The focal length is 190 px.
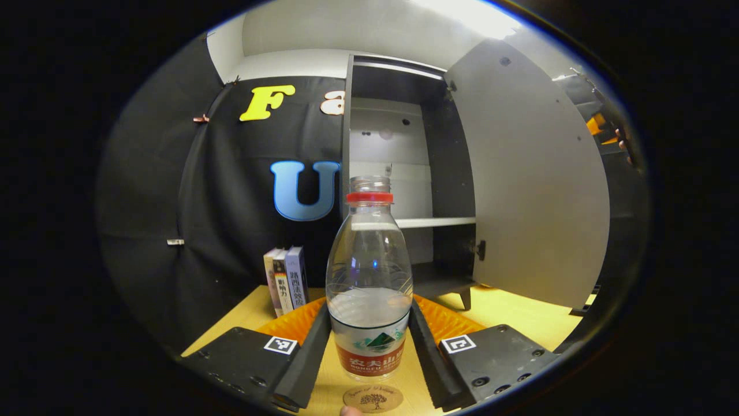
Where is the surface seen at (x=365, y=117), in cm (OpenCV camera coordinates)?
(-1.0, -45.2, 69.7)

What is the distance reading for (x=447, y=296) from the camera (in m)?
0.589

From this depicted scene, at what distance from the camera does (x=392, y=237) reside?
0.358ft

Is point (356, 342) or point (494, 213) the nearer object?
point (356, 342)

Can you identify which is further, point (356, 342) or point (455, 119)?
point (455, 119)

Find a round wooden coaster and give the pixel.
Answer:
(373, 398)

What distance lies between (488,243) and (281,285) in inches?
20.99

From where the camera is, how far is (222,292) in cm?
61.9

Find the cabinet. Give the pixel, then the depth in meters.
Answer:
(404, 173), 0.708 meters

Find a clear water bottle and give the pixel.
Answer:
(369,271)

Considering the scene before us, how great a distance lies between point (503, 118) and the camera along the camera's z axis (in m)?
0.301

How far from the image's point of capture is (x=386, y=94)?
25.65 inches

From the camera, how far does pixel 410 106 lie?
2.453ft

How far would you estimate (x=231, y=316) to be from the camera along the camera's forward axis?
1.216 ft

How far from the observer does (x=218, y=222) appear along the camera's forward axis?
0.644 meters

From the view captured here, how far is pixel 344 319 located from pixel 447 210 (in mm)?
600

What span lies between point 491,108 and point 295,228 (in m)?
0.848

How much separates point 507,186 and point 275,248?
0.671 metres

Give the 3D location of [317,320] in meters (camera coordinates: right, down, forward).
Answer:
(-0.033, 0.080, 0.096)

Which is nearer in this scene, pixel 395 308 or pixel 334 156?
pixel 395 308

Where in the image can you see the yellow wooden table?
(519, 315)
